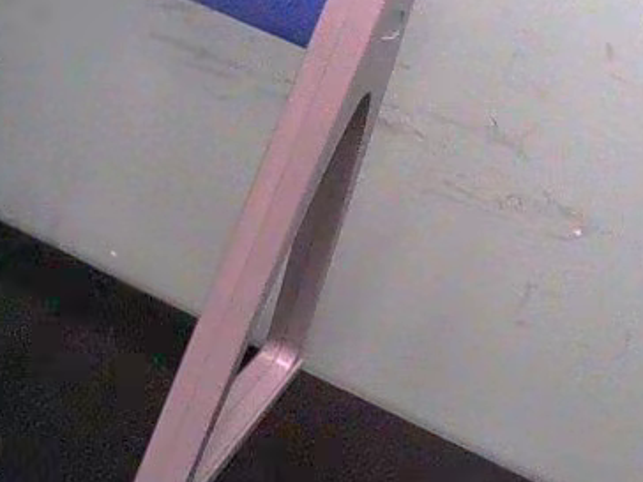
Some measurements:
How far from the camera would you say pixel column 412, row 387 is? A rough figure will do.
17 inches
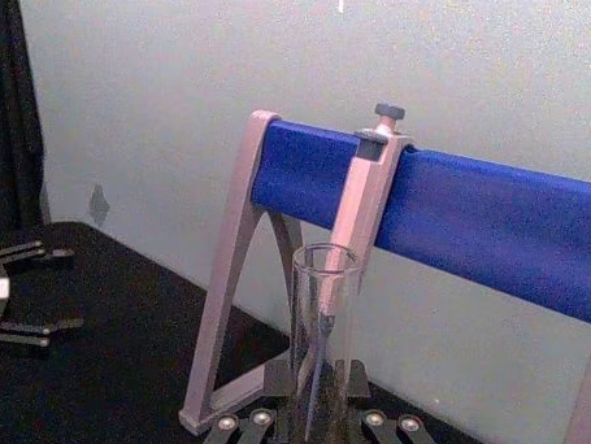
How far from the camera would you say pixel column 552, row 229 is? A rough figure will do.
10 inches
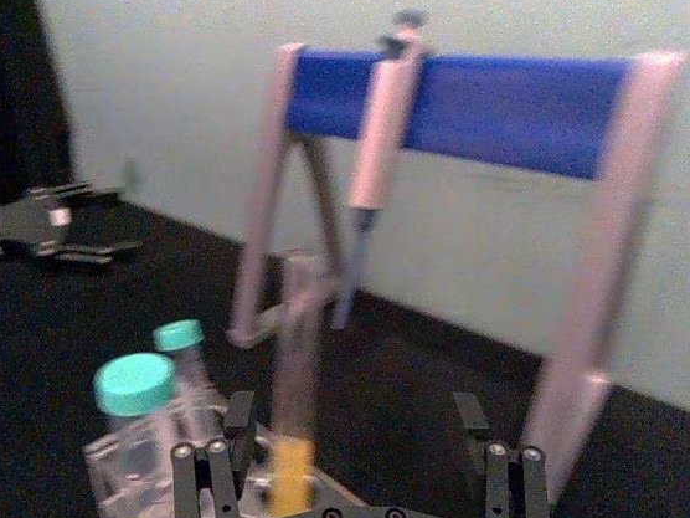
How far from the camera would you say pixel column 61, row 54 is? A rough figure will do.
34 inches
